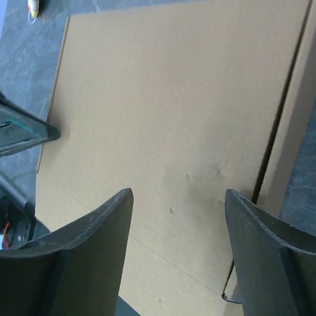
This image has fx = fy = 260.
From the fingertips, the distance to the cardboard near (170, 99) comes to 7.4 centimeters.
